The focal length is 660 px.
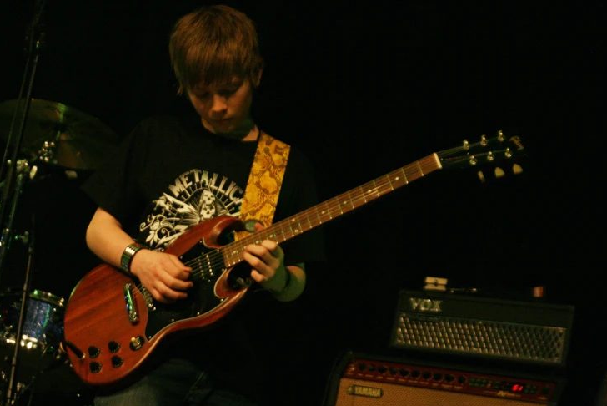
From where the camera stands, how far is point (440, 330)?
8.02 ft

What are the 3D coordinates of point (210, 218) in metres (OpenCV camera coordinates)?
(-0.31, 0.05, 2.22)

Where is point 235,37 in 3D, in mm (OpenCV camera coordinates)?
(-234, -570, 2261)

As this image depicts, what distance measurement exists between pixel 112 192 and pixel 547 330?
5.21 feet

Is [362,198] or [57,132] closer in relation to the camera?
[362,198]

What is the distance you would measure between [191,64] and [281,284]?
0.80 meters

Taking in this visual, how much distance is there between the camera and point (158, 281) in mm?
2025

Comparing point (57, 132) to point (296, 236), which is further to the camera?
point (57, 132)

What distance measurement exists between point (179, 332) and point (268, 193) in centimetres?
58

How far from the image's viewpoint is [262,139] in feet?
7.87

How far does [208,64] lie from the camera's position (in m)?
2.18

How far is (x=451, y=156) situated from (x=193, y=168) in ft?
2.84

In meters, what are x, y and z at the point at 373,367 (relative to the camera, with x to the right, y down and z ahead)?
(0.26, 0.61, 2.44)

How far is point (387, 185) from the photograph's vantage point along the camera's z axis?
211cm

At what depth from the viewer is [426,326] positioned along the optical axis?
2466 millimetres

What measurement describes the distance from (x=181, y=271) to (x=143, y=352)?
0.27 meters

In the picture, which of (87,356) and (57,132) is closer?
(87,356)

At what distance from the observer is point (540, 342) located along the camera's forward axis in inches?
91.7

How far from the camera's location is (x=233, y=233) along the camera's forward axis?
2.20m

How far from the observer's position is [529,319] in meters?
2.36

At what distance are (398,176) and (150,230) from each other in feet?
2.79
